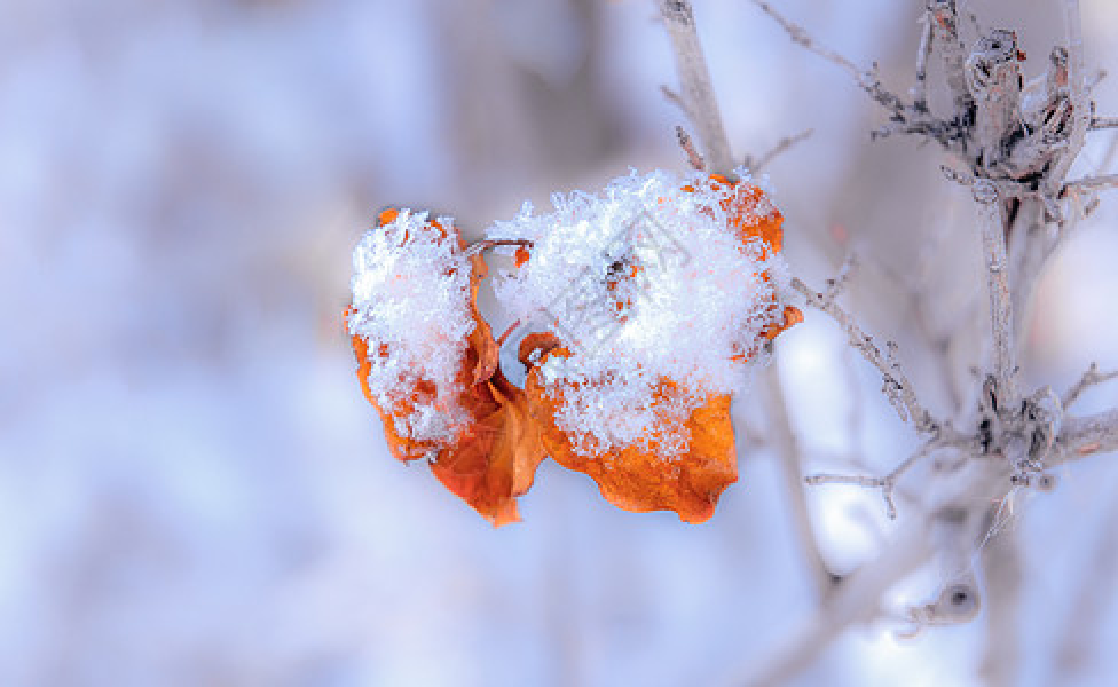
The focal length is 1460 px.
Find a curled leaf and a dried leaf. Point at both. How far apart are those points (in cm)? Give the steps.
Curled leaf: at (450, 395), depth ~ 14.4 cm
Dried leaf: at (484, 429), depth ~ 14.6 cm
Offset in the image plane ~ 0.5 cm
Depth offset = 14.6 - 14.4 = 0.2 cm
Total distance = sqrt(offset in the image plane**2 + depth offset**2) = sqrt(0.5**2 + 0.2**2) = 0.5 cm
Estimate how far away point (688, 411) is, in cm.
13.7
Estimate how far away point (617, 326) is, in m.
0.138
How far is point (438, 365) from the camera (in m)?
0.143
